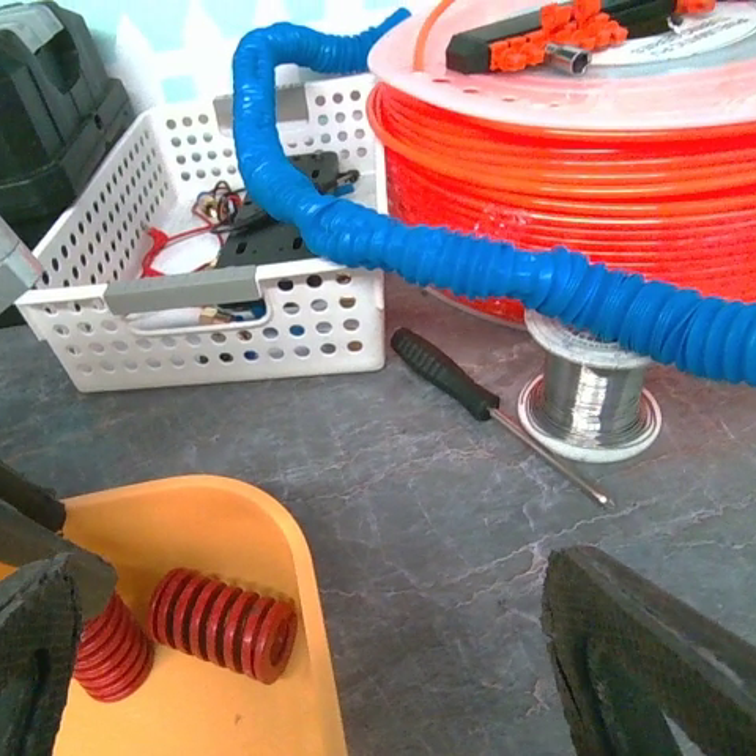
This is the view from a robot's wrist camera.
On the wrist cam picture, the red spring at pixel (241,630) is away from where the fingers aim, vertically, by 109 millimeters down.
The side-to-side move that centers the gripper on the white basket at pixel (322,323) is 12 millimeters to the right.
The side offset from the fingertips to the orange tray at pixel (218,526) works out to 29 millimeters to the left.
For the fingertips to be even with the white basket, the arm must advance 233 millimeters.
By my estimate, the red spring at pixel (241,630) is 220 millimeters from the camera.
